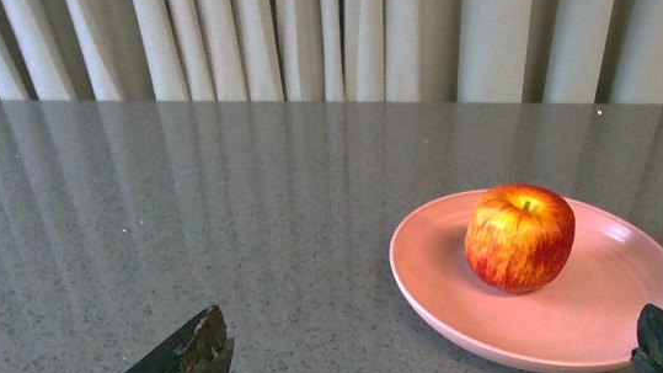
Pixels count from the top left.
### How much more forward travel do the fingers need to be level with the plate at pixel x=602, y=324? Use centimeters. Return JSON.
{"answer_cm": 15.7}

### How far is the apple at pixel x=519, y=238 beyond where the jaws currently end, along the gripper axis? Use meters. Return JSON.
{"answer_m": 0.175}

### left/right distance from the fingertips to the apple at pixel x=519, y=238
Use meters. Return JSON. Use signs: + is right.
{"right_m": 0.078}

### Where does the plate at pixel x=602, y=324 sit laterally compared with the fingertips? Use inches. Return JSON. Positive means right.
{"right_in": 5.3}

